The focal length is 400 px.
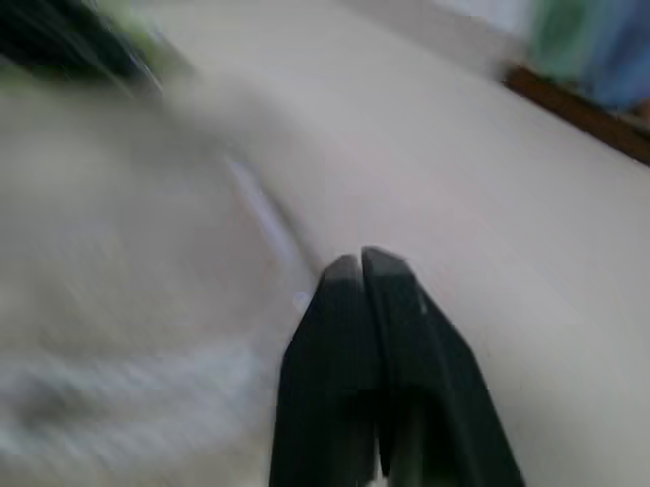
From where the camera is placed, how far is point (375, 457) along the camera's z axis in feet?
0.217

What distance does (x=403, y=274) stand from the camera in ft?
0.254

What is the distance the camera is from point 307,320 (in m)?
0.069

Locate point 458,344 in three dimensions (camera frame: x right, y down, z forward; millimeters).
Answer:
(23, 17, 66)

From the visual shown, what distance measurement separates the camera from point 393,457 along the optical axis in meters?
0.064

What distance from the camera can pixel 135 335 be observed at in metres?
0.193

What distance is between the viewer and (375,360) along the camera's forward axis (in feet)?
0.202

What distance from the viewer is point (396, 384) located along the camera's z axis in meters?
0.059

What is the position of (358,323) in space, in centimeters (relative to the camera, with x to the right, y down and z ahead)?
(0.6, 1.3, 6.6)

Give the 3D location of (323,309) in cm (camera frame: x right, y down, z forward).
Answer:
(0.1, 1.1, 7.0)

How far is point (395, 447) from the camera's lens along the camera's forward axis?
2.48 inches

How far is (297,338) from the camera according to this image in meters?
0.067
